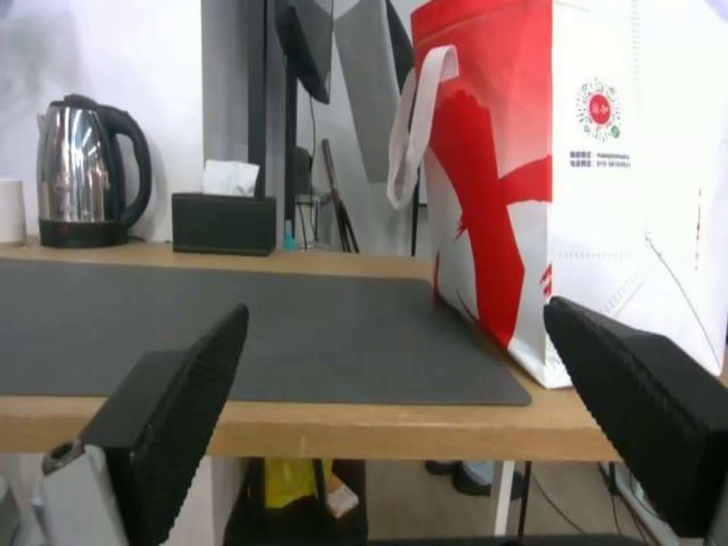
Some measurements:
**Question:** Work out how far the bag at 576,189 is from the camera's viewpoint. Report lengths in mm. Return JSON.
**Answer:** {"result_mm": 322}

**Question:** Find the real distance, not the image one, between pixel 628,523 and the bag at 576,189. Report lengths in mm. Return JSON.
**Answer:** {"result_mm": 1544}

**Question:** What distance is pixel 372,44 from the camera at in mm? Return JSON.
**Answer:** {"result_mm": 1712}

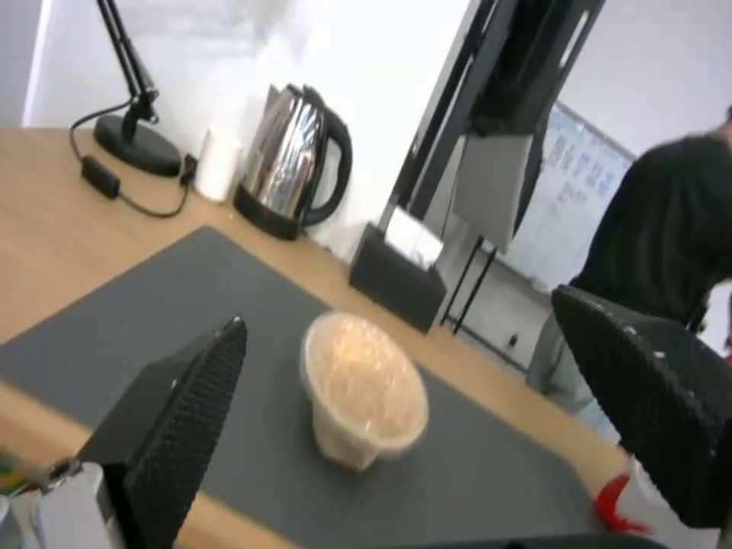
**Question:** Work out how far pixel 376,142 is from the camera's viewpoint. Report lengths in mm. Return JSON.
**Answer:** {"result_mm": 854}

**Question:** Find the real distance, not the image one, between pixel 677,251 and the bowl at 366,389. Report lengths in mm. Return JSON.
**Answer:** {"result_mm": 1159}

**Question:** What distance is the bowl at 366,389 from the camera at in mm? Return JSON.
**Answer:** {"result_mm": 467}

